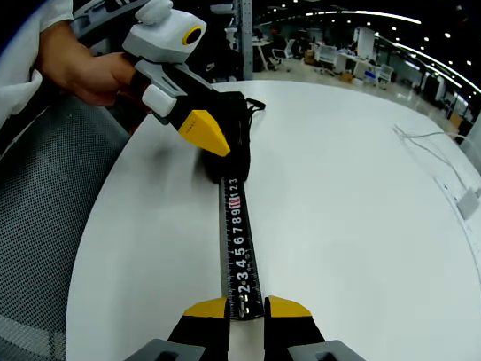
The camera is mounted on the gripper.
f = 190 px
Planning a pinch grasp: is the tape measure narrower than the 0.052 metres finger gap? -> yes
